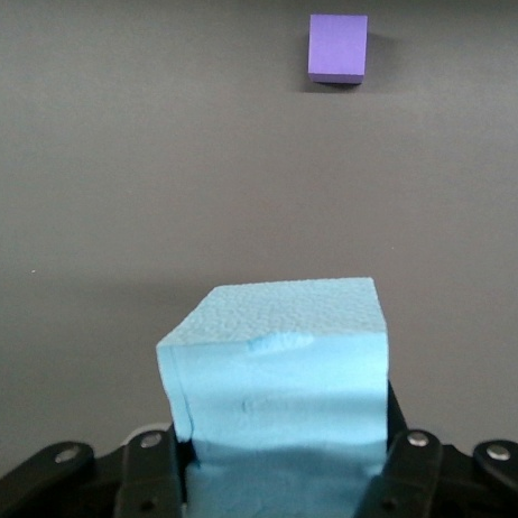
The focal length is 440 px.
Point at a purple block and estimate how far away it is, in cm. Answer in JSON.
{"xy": [339, 37], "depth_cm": 47.3}
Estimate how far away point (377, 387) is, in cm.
11.0
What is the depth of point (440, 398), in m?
0.610
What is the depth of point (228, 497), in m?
0.115
